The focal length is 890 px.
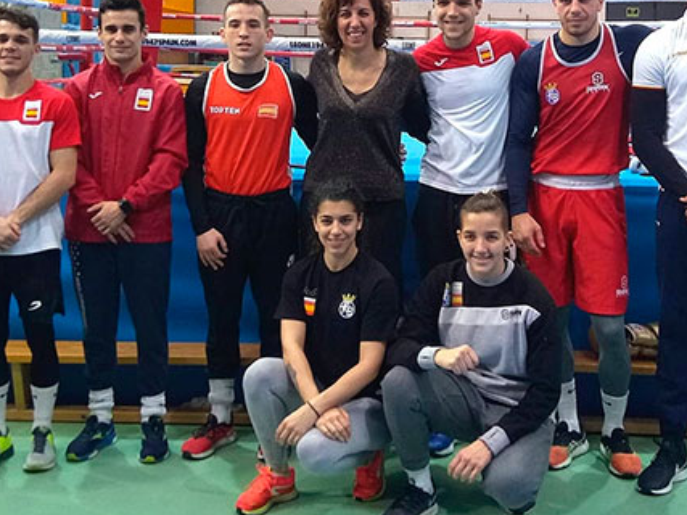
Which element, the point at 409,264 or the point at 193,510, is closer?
the point at 193,510

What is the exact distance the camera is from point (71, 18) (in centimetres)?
959

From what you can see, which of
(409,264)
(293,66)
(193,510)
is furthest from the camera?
(293,66)

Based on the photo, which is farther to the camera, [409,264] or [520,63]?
[409,264]

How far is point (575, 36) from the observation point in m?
2.46

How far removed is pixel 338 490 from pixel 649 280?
131 centimetres

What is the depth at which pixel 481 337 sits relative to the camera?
2312mm

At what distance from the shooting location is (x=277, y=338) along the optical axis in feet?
9.08

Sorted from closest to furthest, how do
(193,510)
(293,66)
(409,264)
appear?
(193,510), (409,264), (293,66)

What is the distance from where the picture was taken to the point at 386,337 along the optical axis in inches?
92.5

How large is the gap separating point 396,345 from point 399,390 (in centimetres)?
15

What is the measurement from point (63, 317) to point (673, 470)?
2062 millimetres

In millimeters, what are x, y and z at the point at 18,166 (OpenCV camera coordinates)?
(-922, -259, 2539)

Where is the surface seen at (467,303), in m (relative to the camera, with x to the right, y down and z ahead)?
(0.32, 0.12, 2.32)

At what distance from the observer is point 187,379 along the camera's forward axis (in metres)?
3.16

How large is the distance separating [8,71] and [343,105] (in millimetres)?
949

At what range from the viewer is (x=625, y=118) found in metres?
2.50

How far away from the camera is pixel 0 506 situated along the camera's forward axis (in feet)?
7.86

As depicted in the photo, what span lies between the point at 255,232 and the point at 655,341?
4.43 ft

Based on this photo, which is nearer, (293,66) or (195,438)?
(195,438)

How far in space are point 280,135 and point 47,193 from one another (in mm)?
680

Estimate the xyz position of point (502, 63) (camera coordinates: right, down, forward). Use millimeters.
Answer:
(464, -564, 2559)

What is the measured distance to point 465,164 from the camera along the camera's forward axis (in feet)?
8.36
